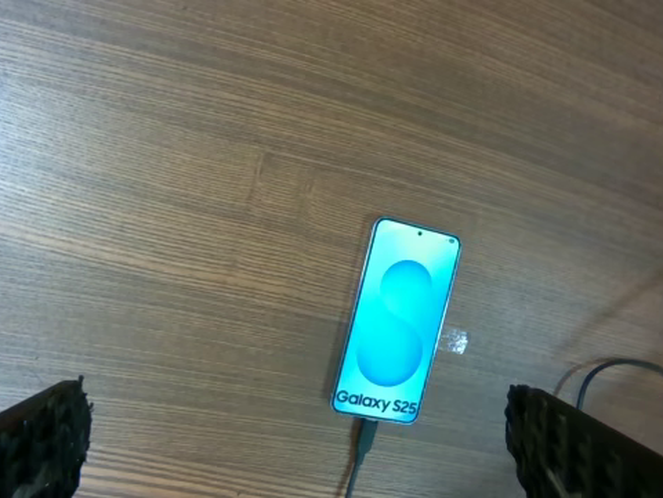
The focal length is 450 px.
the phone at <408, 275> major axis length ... 14.5 cm
